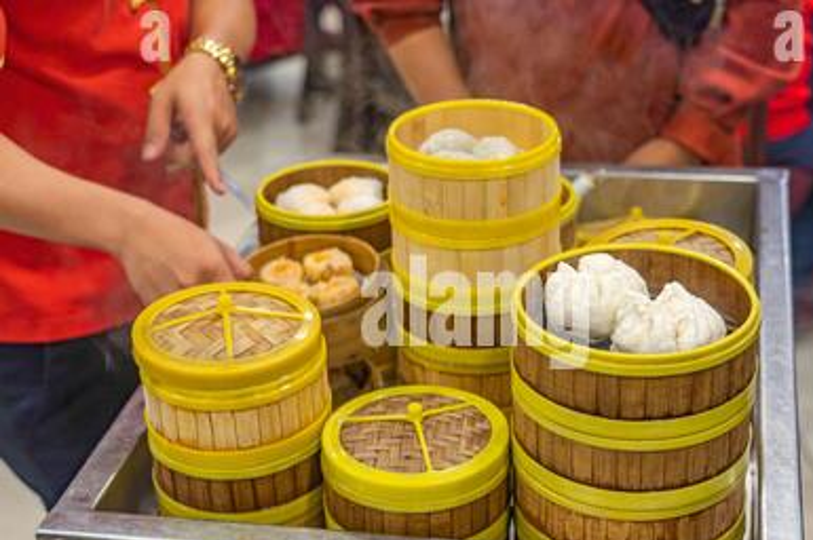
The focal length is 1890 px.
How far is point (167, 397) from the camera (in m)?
1.434
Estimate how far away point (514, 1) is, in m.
2.139
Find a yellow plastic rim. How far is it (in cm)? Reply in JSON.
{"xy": [636, 359], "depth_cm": 133.0}
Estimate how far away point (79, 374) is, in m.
1.834
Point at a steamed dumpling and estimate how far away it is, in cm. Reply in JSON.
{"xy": [668, 323], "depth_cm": 137.3}
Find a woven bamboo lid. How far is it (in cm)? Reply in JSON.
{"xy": [227, 336], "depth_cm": 146.1}
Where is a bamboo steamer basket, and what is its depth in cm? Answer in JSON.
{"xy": [643, 372], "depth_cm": 133.3}
